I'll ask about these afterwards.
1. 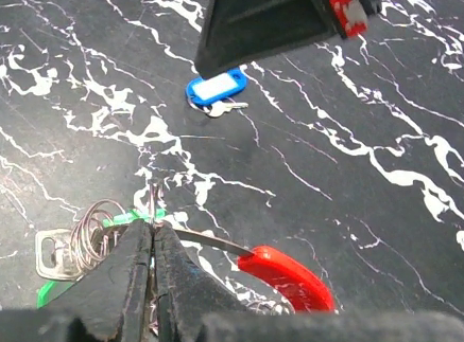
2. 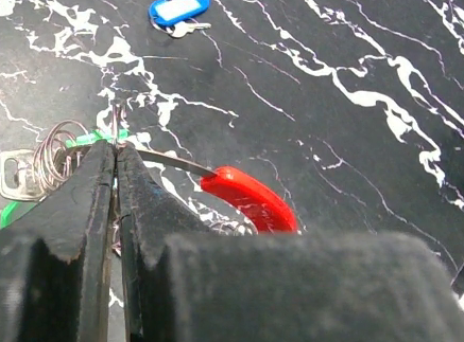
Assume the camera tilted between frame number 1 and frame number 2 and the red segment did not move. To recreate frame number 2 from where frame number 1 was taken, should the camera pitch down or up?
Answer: Down.
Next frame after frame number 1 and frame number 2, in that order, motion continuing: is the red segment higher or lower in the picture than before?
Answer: Higher.
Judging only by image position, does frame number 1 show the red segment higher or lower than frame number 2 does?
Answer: Lower.
